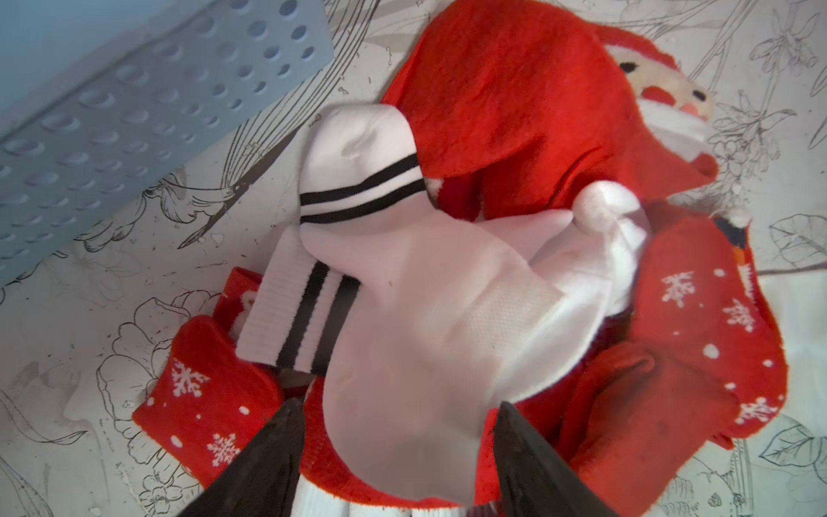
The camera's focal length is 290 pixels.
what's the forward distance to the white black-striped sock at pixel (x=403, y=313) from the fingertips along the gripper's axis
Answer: 1.5 centimetres
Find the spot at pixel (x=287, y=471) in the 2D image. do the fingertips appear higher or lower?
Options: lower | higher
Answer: higher
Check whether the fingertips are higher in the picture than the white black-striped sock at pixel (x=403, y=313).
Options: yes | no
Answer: no
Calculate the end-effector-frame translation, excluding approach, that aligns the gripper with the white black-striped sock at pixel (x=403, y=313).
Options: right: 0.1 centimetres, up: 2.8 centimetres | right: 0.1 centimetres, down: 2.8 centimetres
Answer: right: 0.1 centimetres, up: 2.8 centimetres
